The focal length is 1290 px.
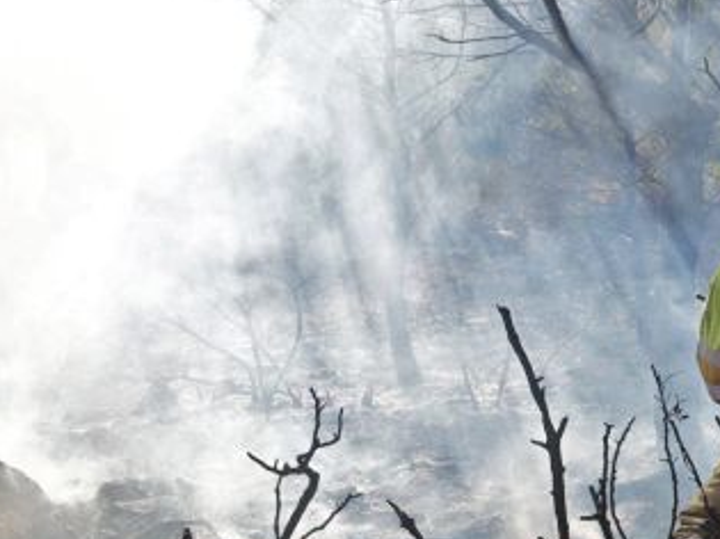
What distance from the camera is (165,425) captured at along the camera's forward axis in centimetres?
962

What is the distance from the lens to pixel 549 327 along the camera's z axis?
11.3 m

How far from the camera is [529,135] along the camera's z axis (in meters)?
15.6

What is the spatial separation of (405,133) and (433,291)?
227 cm

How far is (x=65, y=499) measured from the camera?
8.09 metres

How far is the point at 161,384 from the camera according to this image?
10.6 meters

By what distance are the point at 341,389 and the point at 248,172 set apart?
4.95 meters

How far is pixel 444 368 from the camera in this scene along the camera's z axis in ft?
36.3

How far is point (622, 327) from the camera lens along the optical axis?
10771 millimetres

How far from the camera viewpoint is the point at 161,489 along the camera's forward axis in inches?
296

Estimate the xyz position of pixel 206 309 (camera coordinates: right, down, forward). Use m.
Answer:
(-1.52, 0.40, 12.54)

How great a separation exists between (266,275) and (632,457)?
617cm

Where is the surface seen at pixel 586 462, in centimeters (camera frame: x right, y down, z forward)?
(136, 119, 797)

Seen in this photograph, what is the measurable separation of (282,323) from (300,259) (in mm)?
1606

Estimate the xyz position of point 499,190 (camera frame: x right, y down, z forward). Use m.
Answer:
(1.57, -0.89, 15.16)

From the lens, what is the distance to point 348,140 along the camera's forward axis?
15119 mm
